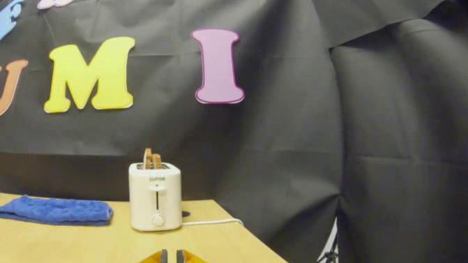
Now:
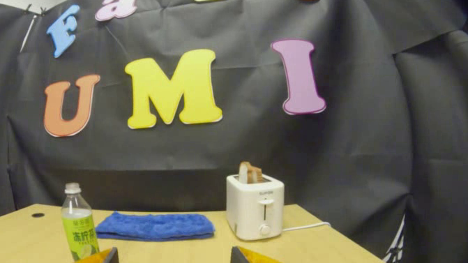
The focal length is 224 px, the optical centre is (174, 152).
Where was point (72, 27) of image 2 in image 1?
[15, 14]
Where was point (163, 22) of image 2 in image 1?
[95, 11]
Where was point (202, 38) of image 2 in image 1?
[128, 26]
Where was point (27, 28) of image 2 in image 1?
out of view
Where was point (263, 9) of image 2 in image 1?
[196, 1]
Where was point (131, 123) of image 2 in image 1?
[47, 107]
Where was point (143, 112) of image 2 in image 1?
[58, 97]
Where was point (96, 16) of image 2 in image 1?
[38, 4]
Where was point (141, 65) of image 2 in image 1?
[65, 51]
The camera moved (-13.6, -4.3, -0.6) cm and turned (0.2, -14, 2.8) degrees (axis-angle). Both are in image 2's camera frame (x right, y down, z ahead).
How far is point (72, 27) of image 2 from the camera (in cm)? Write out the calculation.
Same point in image 1: (15, 14)
Lens distortion: too large to triangulate
Estimated depth ≈ 97.8 cm
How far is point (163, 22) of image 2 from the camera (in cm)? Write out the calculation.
Same point in image 1: (95, 11)
Lens distortion: too large to triangulate
Estimated depth ≈ 83.8 cm
